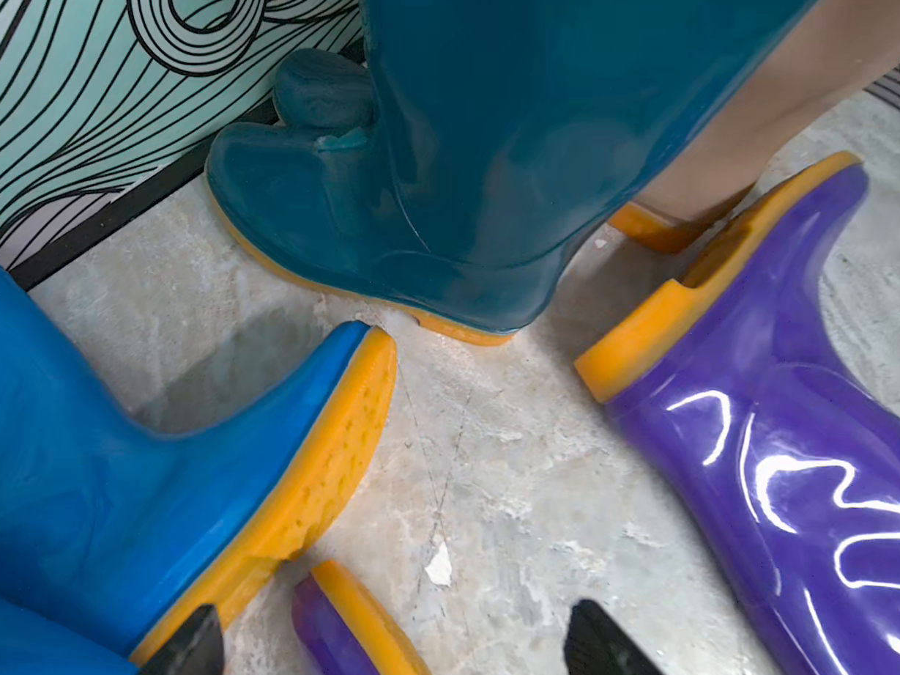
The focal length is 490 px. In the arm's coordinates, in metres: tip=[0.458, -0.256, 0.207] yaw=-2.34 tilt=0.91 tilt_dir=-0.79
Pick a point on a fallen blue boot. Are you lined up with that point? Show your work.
Fallen blue boot: pixel (5, 436)
Going straight down, the gripper lands at: (386, 596)
Offset right in the image ≈ -0.199 m
Offset up in the image ≈ 0.072 m
Image right, in the arm's axes = (cos(yaw), sin(yaw)) = (cos(-2.34), sin(-2.34)) = (-0.696, -0.718)
Image up, in the arm's axes = (-sin(yaw), cos(yaw)) = (0.718, -0.696)
Move = offset right × image right + offset up × image up = -0.199 × (-0.696, -0.718) + 0.072 × (0.718, -0.696) = (0.190, 0.093) m
New position = tip + move = (0.458, -0.256) + (0.190, 0.093) = (0.648, -0.163) m
Distance to move = √(0.190² + 0.093²) = 0.212 m
Lined up (within 0.02 m)? 0.212 ≥ 0.02, so no
